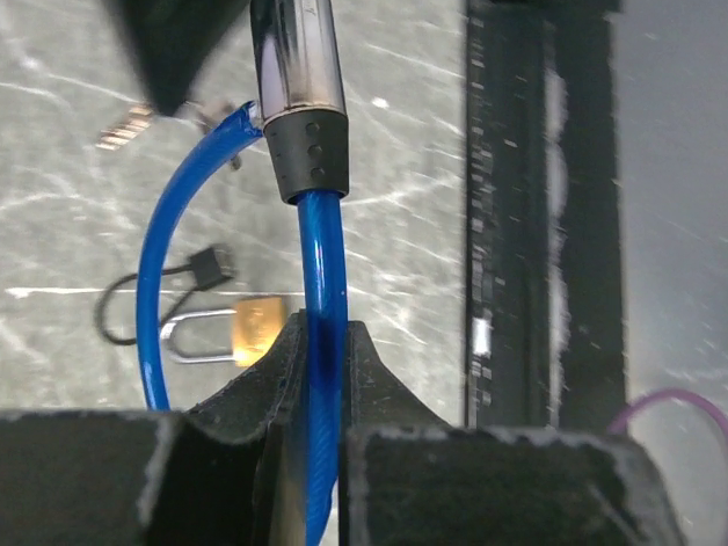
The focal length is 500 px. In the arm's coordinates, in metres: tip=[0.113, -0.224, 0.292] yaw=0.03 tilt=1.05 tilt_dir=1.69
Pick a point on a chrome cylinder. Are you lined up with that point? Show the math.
Chrome cylinder: pixel (292, 27)
Where the gripper would land if lowered straight down: (400, 344)
Offset right in the image: about -0.003 m
Offset up in the image: about 0.070 m
Image right, in the arm's axes = (cos(yaw), sin(yaw)) = (cos(0.03), sin(0.03)) = (1.000, 0.030)
Image up, in the arm's axes = (-sin(yaw), cos(yaw)) = (-0.030, 1.000)
Move = offset right * image right + offset up * image up = -0.003 * (1.000, 0.030) + 0.070 * (-0.030, 1.000) = (-0.005, 0.070) m
Goal = tip + move = (0.113, -0.224) + (-0.005, 0.070) = (0.108, -0.154) m
Length of the move = sqrt((-0.005)^2 + 0.070^2) = 0.070 m
Lined up (within 0.02 m)? 0.070 >= 0.02, so no
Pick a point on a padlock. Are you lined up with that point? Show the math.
Padlock: pixel (259, 314)
Where the gripper would land if lowered straight down: (400, 344)
Offset right in the image: about -0.119 m
Offset up in the image: about 0.024 m
Image right, in the arm's axes = (cos(yaw), sin(yaw)) = (cos(0.03), sin(0.03)) = (1.000, 0.030)
Image up, in the arm's axes = (-sin(yaw), cos(yaw)) = (-0.030, 1.000)
Move = offset right * image right + offset up * image up = -0.119 * (1.000, 0.030) + 0.024 * (-0.030, 1.000) = (-0.120, 0.020) m
Goal = tip + move = (0.113, -0.224) + (-0.120, 0.020) = (-0.007, -0.204) m
Length of the move = sqrt((-0.120)^2 + 0.020^2) = 0.122 m
Lined up (within 0.02 m)? 0.122 >= 0.02, so no
